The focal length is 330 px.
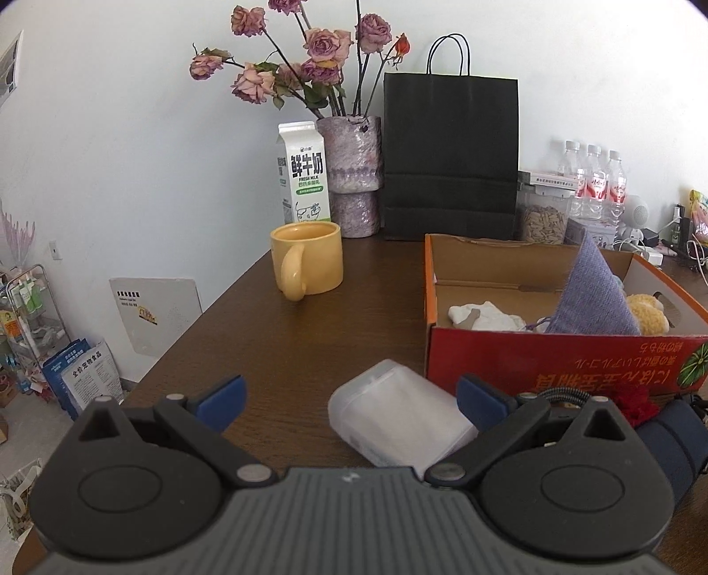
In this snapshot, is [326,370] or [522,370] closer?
[522,370]

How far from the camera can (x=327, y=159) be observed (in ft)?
1.889

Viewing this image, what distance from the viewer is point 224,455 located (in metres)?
0.064

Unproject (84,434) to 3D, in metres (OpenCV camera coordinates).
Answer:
(-0.072, 0.037, 0.061)

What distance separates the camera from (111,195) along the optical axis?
2.671ft

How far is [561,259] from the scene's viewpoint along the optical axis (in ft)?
1.255

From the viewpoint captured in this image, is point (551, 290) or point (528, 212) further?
point (528, 212)

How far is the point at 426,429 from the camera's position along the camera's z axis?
17.7 centimetres

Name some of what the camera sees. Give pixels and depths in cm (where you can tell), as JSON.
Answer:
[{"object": "white cloth", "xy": [487, 316], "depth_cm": 33.8}, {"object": "yellow mug", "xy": [308, 259], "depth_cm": 40.3}, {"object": "yellow plush toy", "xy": [648, 316]}, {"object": "purple knitted cloth", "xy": [593, 292], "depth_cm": 23.3}, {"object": "translucent white plastic case", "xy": [398, 418], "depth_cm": 18.6}]

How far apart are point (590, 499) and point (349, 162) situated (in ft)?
1.961

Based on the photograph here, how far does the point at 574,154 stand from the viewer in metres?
0.555

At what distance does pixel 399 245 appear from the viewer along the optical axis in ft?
1.954

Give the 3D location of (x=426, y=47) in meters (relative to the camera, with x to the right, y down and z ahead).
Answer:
(0.156, -0.519, 0.538)

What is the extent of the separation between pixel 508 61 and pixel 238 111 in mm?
624

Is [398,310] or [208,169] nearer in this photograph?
[398,310]

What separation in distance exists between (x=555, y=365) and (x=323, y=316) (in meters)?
0.252

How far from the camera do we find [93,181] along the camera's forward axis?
0.799 meters

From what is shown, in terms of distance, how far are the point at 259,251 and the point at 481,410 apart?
776mm
